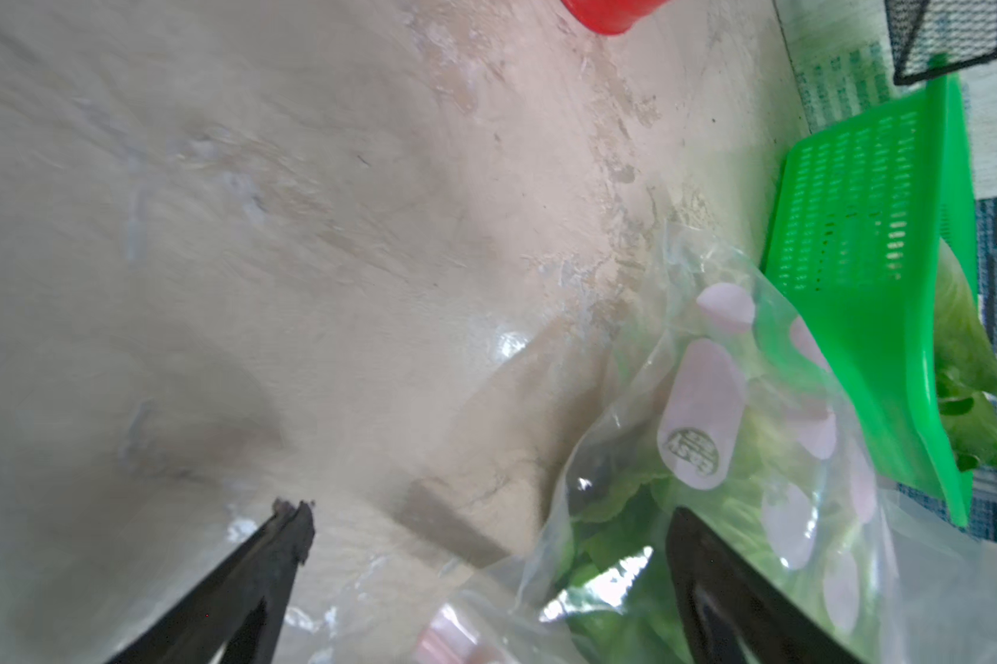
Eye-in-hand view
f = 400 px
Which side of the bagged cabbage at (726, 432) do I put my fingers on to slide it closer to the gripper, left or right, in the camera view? right
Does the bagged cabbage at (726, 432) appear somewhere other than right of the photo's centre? no
